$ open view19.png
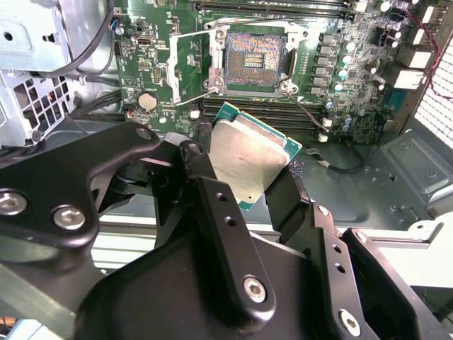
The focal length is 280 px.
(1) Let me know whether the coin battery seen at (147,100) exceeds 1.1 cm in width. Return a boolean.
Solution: true
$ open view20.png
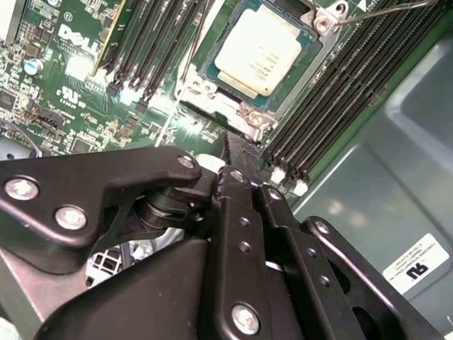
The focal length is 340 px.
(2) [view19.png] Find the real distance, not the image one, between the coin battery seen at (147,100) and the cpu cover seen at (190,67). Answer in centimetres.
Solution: Around 6.1 cm, point to point.
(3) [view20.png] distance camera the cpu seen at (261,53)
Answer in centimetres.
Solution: About 20.7 cm from the camera.
